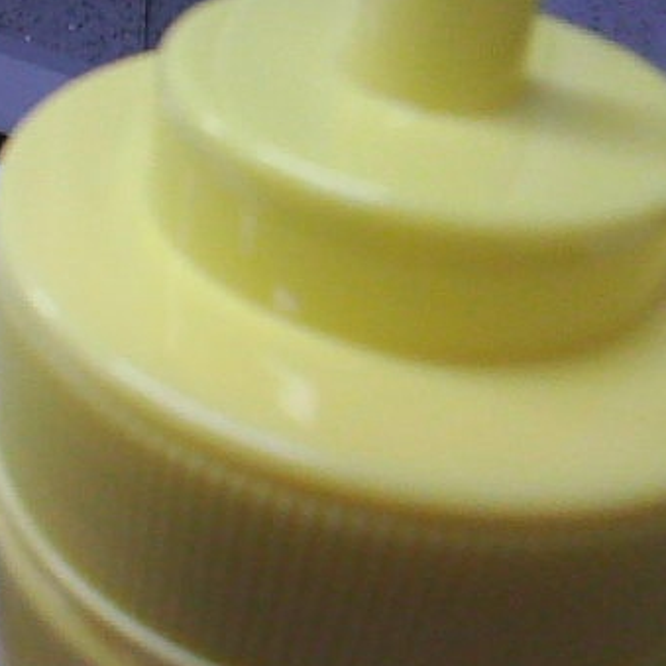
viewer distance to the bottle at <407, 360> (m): 0.056
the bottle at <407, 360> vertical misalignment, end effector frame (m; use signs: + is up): +0.049
